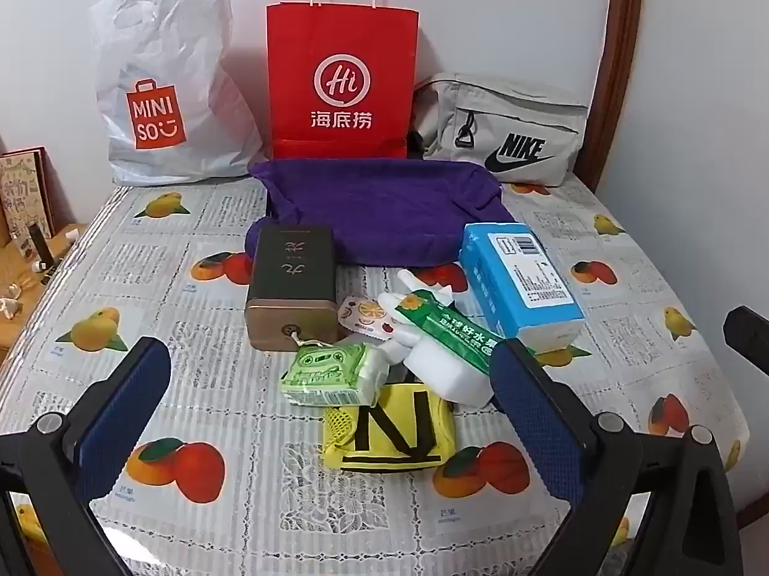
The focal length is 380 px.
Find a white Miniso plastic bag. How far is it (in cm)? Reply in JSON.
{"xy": [169, 99], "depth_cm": 46.8}
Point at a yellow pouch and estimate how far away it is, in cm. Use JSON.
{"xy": [391, 433], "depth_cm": 26.7}
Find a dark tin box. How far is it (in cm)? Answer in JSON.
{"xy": [293, 290], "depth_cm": 32.9}
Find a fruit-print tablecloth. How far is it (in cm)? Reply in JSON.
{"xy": [226, 532], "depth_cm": 20.4}
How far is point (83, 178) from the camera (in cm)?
73.3
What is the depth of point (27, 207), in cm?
68.9
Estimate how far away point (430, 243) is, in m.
0.436
